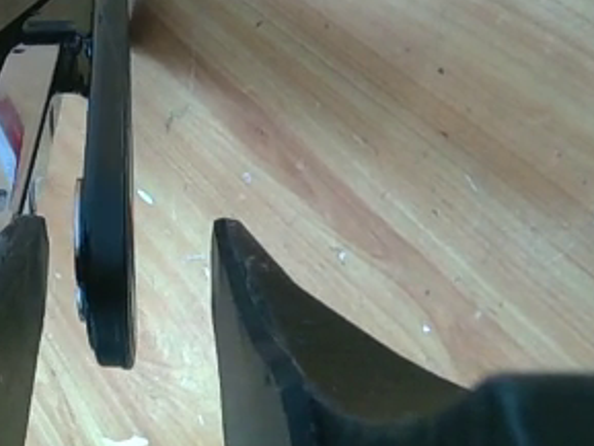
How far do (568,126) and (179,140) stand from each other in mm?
128

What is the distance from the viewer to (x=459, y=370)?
0.682ft

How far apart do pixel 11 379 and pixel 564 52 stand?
126mm

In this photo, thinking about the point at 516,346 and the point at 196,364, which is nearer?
the point at 516,346

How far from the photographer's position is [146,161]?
0.277 m

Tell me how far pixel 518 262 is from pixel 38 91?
11.8cm

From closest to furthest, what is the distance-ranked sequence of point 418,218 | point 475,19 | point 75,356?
point 475,19 → point 418,218 → point 75,356

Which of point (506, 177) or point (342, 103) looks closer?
point (506, 177)

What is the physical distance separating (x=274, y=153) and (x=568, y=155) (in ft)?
0.279

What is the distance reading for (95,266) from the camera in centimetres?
14.1

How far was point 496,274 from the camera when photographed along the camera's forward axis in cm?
19.5

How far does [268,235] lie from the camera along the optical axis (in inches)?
9.59

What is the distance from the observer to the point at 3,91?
0.609 feet

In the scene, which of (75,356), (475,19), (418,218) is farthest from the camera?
(75,356)

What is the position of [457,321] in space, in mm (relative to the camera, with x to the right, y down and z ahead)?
(37, 23, 205)

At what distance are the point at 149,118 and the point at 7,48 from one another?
0.233 ft

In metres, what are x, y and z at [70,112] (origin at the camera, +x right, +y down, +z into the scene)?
(-0.089, -0.044, 0.306)

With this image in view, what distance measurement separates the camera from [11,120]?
17.6 cm

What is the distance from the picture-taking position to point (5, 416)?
0.354 feet

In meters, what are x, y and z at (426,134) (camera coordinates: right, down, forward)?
(0.030, -0.022, 0.198)

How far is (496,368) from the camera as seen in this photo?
7.88 inches

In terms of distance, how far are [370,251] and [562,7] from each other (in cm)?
7.8
